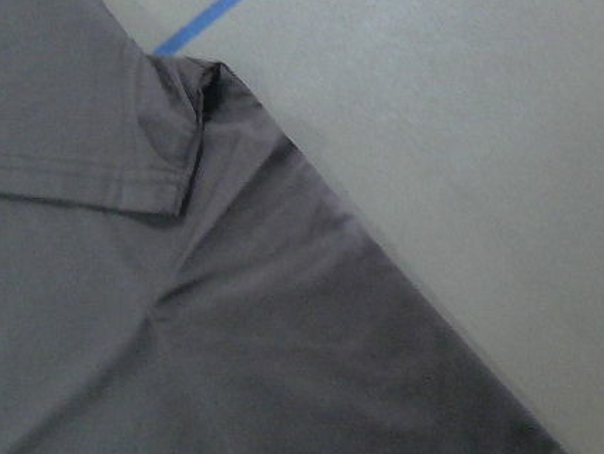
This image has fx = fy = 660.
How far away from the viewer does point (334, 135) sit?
About 0.326 m.
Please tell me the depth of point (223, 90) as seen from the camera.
About 0.347 m.
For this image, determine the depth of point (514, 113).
About 0.298 m.
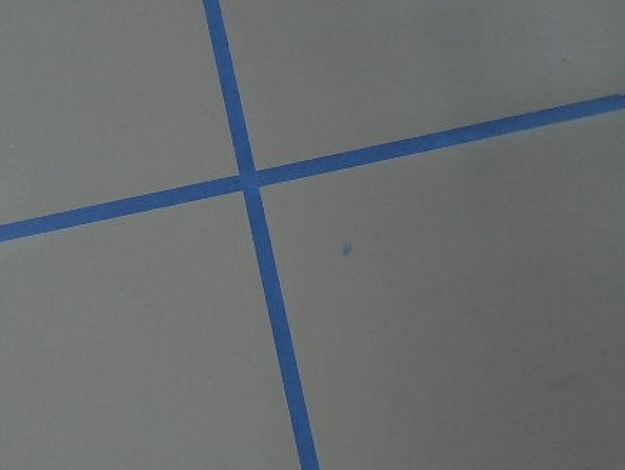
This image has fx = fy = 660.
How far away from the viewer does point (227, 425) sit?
About 0.382 m.
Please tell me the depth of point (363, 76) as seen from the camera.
About 0.414 m.
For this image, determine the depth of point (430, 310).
About 0.395 m.
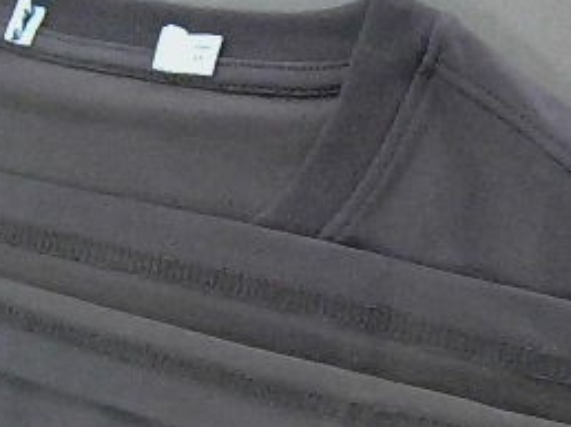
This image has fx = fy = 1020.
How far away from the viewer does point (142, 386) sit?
About 0.299 m.
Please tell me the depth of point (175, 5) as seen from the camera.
About 0.304 m.
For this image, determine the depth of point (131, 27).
About 0.308 m.
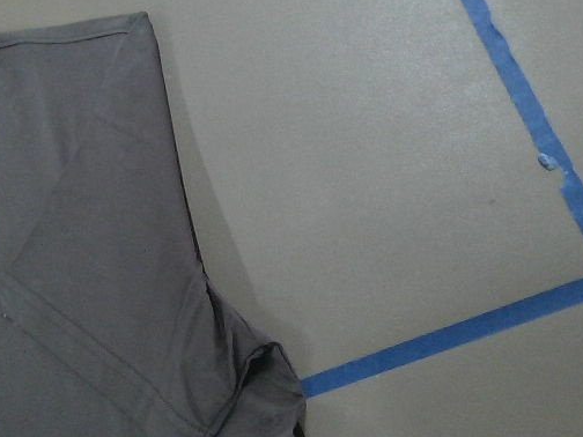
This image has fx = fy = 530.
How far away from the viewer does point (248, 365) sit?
About 0.270 m.
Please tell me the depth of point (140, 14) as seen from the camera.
About 0.346 m.
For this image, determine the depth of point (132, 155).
About 0.327 m.
